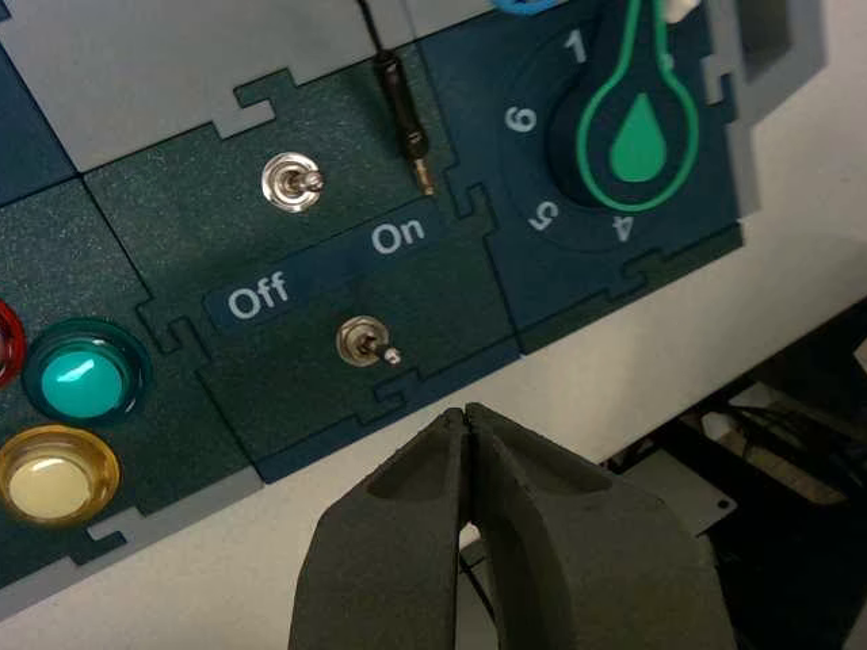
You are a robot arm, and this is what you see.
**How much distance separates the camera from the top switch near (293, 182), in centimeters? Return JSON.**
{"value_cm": 17.0}

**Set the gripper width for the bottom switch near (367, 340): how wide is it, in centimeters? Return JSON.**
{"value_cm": 1.7}

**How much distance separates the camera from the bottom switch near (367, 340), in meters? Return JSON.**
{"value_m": 0.190}

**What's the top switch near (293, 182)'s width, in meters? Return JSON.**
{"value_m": 0.017}

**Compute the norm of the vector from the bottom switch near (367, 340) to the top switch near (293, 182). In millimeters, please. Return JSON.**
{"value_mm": 54}

